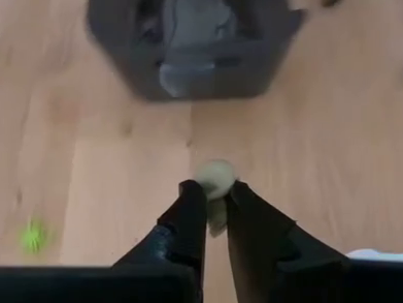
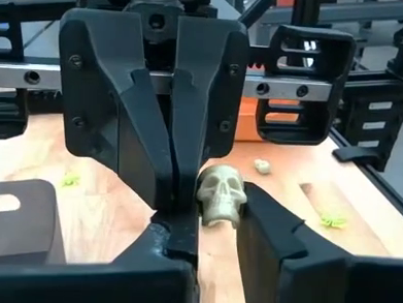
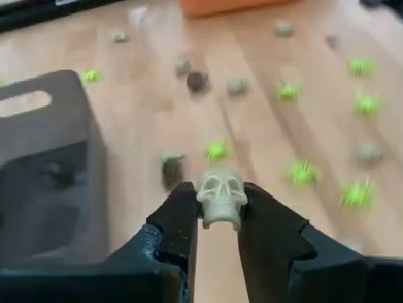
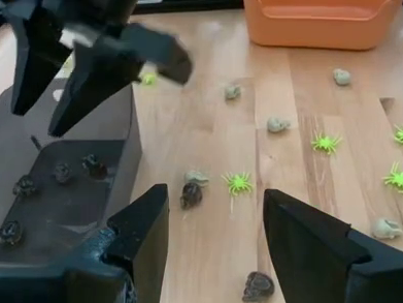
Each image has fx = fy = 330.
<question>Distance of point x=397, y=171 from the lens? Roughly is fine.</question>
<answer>13 inches</answer>
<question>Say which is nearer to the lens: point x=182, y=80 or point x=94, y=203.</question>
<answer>Point x=182, y=80</answer>
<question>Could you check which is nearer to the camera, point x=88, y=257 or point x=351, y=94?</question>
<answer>Point x=88, y=257</answer>
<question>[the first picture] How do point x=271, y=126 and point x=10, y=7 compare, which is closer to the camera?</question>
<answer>Point x=271, y=126</answer>
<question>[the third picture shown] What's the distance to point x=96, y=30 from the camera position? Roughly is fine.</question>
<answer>20 inches</answer>
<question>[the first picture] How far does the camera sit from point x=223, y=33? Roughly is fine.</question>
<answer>12 inches</answer>
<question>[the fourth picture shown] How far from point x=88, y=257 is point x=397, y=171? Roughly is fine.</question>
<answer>13 inches</answer>
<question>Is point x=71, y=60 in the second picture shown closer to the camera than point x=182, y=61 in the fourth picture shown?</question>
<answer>Yes</answer>
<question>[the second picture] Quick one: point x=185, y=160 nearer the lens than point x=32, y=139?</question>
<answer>Yes</answer>
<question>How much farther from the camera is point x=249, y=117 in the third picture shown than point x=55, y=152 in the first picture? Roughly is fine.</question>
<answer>3 inches</answer>
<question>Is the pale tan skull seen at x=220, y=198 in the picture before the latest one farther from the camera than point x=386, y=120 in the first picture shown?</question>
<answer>No</answer>
